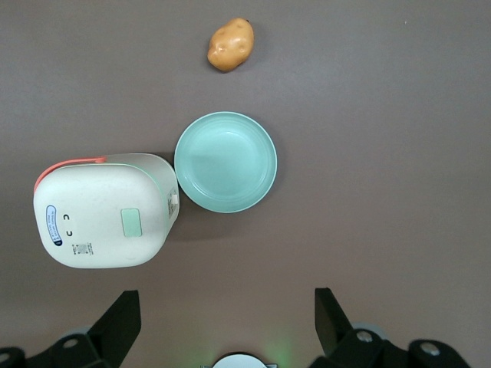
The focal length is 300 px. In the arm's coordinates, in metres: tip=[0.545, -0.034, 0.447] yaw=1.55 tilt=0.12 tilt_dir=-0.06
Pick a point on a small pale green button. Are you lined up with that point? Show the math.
Small pale green button: at (130, 215)
Spot straight below the gripper: (245, 155)
Offset right in the picture: about -0.164 m
Offset up in the picture: about -0.054 m
Picture right, in the arm's axes = (cos(yaw), sin(yaw)) = (cos(1.55), sin(1.55)) = (0.021, 1.000)
Picture up, in the arm's axes = (-sin(yaw), cos(yaw)) = (-1.000, 0.021)
Move = offset right * picture right + offset up * picture up = -0.164 * (0.021, 1.000) + (-0.054) * (-1.000, 0.021) = (0.051, -0.165) m
New position = tip + move = (0.545, -0.034) + (0.051, -0.165) = (0.596, -0.199) m
Length of the move = sqrt(0.051^2 + (-0.165)^2) = 0.173 m
Lined up (within 0.02 m)? 0.173 >= 0.02, so no
